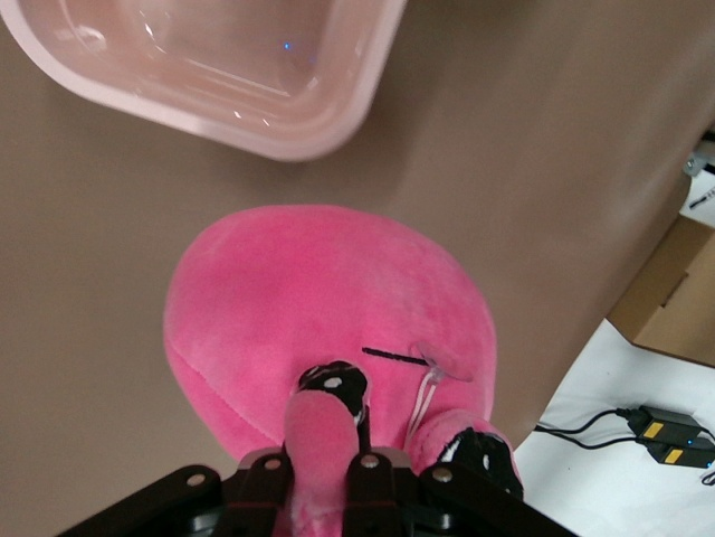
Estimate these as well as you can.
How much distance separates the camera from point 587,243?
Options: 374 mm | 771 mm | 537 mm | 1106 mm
537 mm
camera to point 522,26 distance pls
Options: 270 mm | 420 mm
420 mm
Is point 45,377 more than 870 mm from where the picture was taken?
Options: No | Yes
No
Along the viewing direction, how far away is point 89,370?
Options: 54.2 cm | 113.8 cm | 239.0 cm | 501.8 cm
54.2 cm
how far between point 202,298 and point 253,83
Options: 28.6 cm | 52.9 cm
28.6 cm
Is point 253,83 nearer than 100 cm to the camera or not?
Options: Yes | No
Yes
